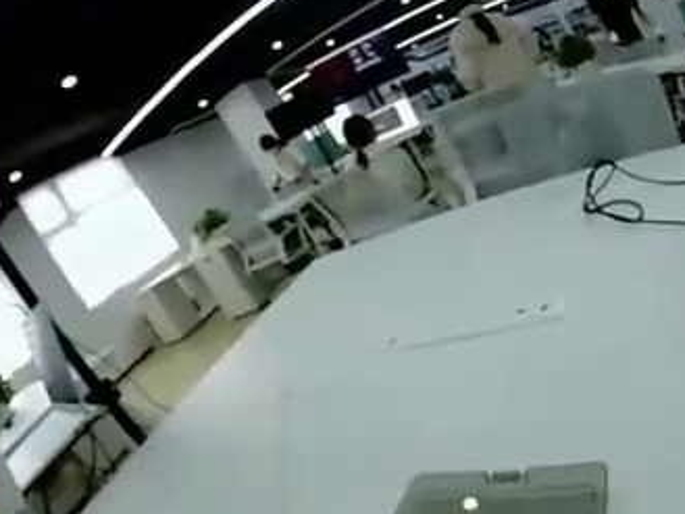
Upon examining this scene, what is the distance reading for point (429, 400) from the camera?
467mm

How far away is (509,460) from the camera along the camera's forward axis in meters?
0.331

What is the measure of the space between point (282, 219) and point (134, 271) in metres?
2.462

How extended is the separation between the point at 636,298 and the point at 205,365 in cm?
339.9

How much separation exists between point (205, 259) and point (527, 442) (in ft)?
12.810

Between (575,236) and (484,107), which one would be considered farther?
(484,107)

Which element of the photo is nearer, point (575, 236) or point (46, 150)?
point (575, 236)

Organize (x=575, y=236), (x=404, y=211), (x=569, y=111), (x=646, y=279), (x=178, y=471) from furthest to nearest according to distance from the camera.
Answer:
(x=404, y=211) > (x=569, y=111) > (x=575, y=236) > (x=178, y=471) > (x=646, y=279)

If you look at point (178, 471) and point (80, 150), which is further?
point (80, 150)

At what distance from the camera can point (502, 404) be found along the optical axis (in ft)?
1.317

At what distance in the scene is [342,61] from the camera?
2.659 metres

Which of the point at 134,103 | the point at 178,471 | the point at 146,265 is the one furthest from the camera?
the point at 146,265

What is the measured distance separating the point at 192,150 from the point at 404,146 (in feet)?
15.303

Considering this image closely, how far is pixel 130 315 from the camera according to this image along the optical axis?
4829 mm

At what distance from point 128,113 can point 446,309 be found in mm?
5339

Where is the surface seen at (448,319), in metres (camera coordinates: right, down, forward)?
(0.153, 0.084, 0.616)

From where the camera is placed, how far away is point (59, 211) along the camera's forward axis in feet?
15.202

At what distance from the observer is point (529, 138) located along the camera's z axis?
1107mm

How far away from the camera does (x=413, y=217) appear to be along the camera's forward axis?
7.132 feet

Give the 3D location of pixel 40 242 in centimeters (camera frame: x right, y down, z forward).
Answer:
(-348.7, -36.4, 433.3)

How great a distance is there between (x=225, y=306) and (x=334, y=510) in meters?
3.912

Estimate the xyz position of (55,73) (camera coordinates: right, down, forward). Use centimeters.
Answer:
(-248.2, -187.8, 320.3)

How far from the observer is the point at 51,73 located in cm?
315.7
